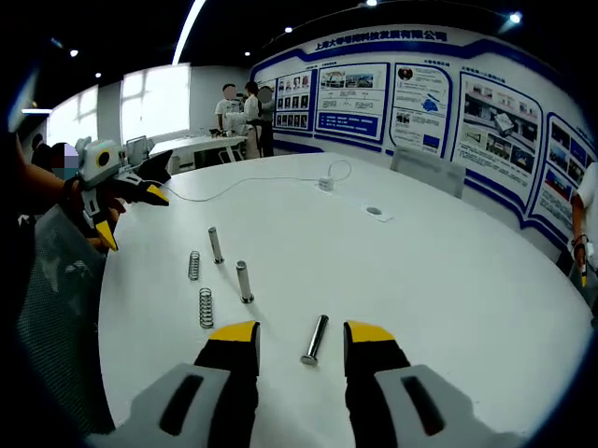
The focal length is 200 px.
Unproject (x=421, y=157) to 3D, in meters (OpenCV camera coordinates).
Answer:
(0.633, -0.394, 0.857)

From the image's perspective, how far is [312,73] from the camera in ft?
7.558

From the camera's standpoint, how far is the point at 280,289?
0.245 m

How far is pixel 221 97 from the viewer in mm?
3535

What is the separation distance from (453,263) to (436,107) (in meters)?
1.912

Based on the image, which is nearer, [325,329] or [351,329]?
[351,329]

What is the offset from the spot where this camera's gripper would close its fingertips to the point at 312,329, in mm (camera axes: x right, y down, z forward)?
(7, 45, 72)

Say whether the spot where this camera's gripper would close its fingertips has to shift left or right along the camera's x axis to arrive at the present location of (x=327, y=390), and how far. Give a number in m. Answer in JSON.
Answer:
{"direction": "right", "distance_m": 0.019}

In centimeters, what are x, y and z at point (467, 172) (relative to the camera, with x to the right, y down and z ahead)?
(156.4, -56.2, 132.0)

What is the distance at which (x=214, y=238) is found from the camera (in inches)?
10.01

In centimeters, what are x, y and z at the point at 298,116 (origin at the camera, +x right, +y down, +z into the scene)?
(-6.4, -191.3, 288.1)

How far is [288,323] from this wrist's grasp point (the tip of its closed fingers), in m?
0.089

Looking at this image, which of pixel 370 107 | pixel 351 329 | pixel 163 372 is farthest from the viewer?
pixel 370 107

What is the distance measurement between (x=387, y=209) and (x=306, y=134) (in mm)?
2836

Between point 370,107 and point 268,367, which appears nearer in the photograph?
point 268,367

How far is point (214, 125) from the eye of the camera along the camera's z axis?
3.786 metres

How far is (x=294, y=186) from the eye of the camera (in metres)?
0.580

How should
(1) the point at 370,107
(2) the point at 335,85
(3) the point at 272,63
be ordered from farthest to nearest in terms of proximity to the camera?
(3) the point at 272,63 > (2) the point at 335,85 > (1) the point at 370,107

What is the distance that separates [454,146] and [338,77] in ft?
5.639

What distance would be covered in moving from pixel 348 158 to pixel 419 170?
0.424 meters

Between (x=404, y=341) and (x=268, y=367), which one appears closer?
(x=268, y=367)

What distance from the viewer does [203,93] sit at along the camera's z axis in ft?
10.588

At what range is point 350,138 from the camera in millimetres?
2303

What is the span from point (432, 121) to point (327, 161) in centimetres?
146.2

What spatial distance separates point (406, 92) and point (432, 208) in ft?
5.905

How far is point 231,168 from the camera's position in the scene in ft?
2.462

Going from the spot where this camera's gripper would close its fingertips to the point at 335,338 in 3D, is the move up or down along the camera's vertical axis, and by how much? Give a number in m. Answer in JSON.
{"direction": "down", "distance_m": 0.053}
